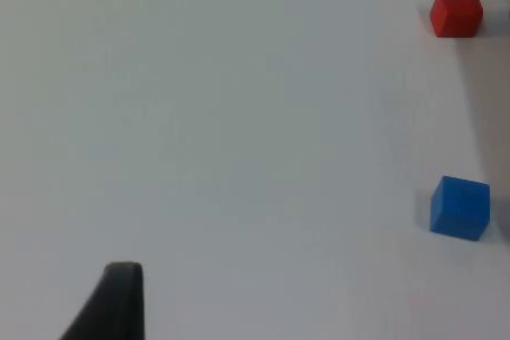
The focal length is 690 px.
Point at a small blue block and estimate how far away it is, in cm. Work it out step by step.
Position in the image: (461, 202)
Opposite edges: (455, 235), (466, 180)
Span in the image = sqrt((466 - 455)^2 + (235 - 180)^2) = 56 px
Actual span ≈ 3.6 cm
Depth = focal length * actual span / span in the image = 690 * 3.6 / 56 = 44.4 cm
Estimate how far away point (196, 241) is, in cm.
44.8
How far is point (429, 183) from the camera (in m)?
0.473
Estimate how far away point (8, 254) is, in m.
0.446
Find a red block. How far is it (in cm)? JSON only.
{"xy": [455, 15], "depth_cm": 54.3}
